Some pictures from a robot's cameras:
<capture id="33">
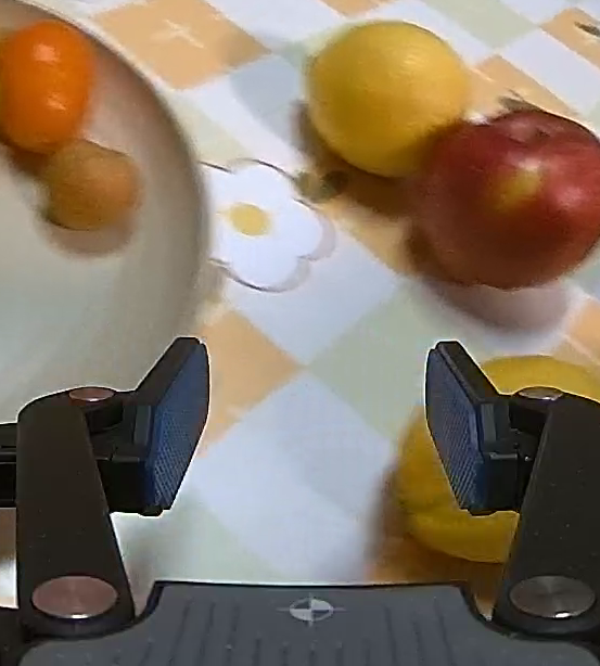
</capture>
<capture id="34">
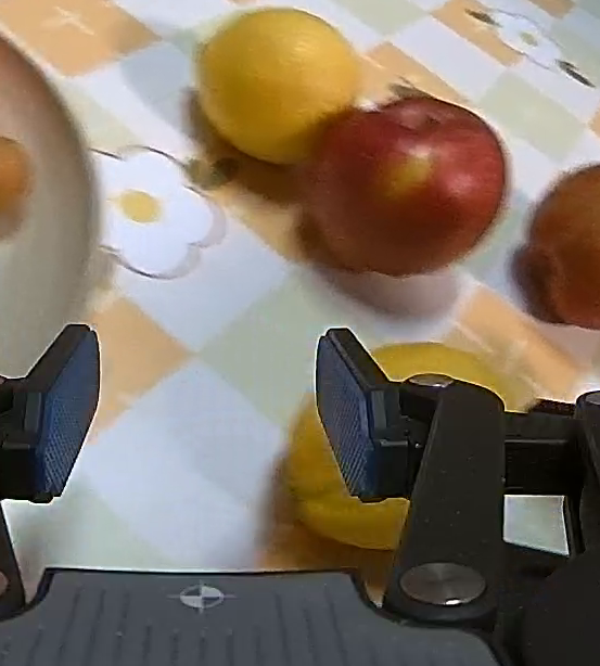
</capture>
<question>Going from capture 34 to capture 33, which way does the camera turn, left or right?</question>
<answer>left</answer>
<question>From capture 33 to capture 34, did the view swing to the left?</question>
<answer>no</answer>
